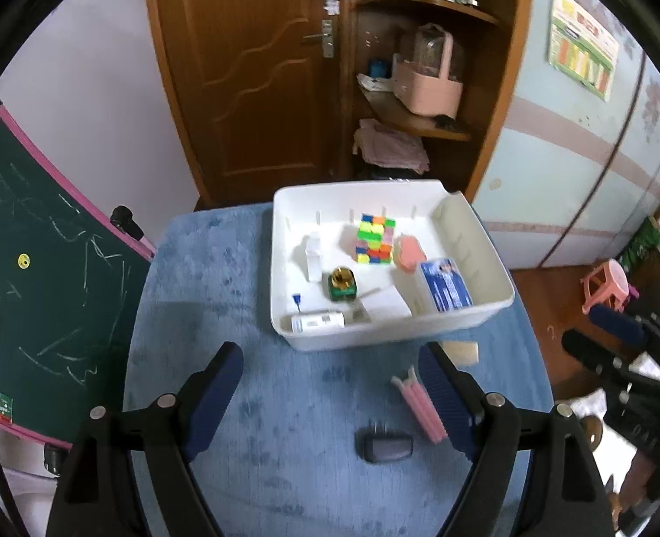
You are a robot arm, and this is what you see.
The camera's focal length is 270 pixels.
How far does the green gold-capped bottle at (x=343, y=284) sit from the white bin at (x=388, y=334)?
roughly 0.091 m

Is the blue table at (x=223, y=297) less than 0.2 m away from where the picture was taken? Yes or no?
no

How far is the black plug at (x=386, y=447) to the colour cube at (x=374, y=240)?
roughly 0.277 m

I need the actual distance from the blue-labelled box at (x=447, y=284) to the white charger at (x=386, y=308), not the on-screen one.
roughly 0.087 m

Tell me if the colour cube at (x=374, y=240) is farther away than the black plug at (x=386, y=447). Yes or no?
yes

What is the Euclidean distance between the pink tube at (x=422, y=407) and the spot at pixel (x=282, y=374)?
roughly 0.181 m

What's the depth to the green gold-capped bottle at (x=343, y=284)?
roughly 0.355 m

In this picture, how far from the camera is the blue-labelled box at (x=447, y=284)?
roughly 0.325 m

